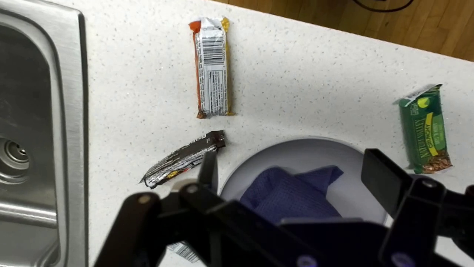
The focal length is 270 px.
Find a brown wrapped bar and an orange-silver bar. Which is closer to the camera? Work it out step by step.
Brown wrapped bar: pixel (181, 159), depth ≈ 36.7 cm
Orange-silver bar: pixel (213, 71), depth ≈ 32.0 cm
Compare the depths: 32.0 < 36.7
Closer to the camera: orange-silver bar
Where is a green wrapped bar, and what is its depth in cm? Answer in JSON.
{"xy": [424, 129], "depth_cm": 35.6}
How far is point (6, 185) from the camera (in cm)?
56.2
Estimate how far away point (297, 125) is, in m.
0.38
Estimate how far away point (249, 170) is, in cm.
39.6
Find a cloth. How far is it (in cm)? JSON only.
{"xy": [284, 197], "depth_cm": 35.4}
